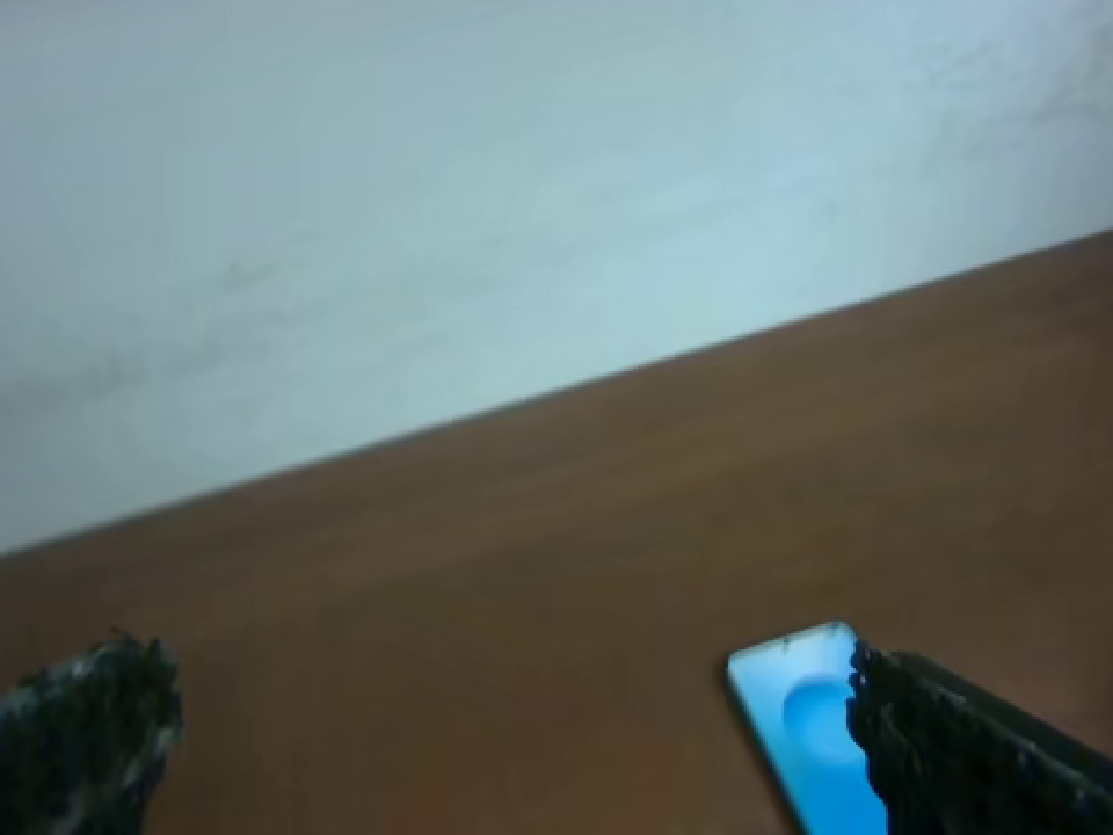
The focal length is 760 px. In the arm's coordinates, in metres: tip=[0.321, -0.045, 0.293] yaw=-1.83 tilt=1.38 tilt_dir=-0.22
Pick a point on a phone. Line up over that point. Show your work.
Phone: pixel (791, 671)
Spot straight below the gripper: below the image
Error right in the image ≈ 0.094 m
Error up in the image ≈ 0.185 m
Image right, in the arm's axes = (cos(yaw), sin(yaw)) = (cos(-1.83), sin(-1.83)) = (-0.256, -0.967)
Image up, in the arm's axes = (-sin(yaw), cos(yaw)) = (0.967, -0.256)
Move = error right · image right + error up · image up = 0.094 · (-0.256, -0.967) + 0.185 · (0.967, -0.256) = (0.155, -0.138) m
Target = tip + move = (0.321, -0.045) + (0.155, -0.138) = (0.476, -0.183) m
Distance to move = √(0.155² + (-0.138)²) = 0.208 m
Lined up before the move (within 0.02 m)? 0.208 ≥ 0.02, so no
